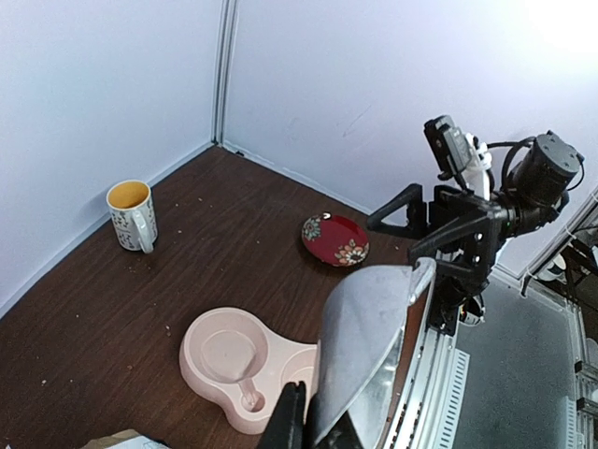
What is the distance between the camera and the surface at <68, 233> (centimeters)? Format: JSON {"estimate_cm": 54.4}
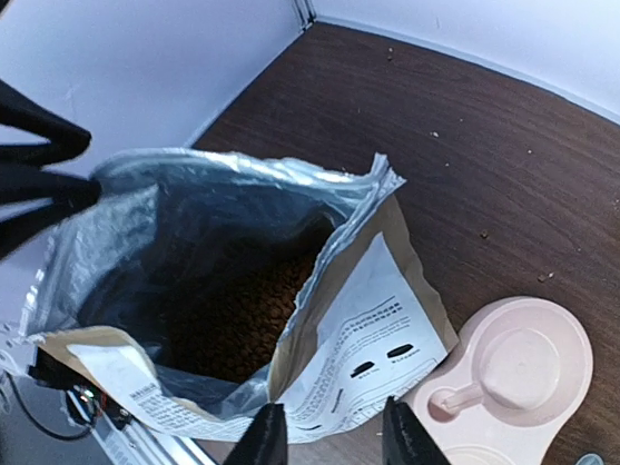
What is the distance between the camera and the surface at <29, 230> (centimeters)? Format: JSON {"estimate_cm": 14.6}
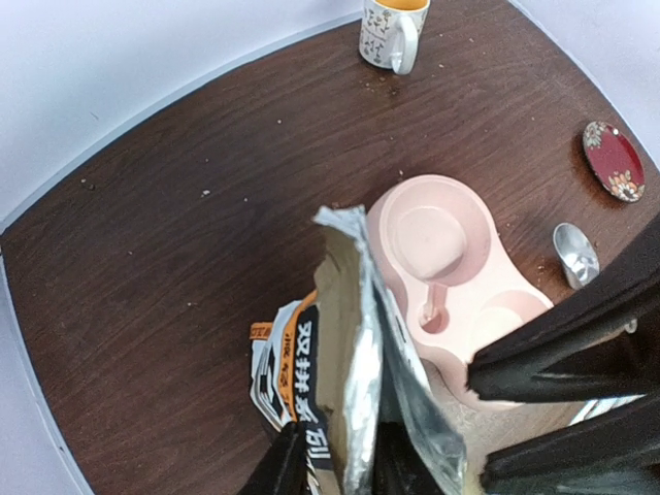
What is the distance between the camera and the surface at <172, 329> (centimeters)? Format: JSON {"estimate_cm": 37.4}
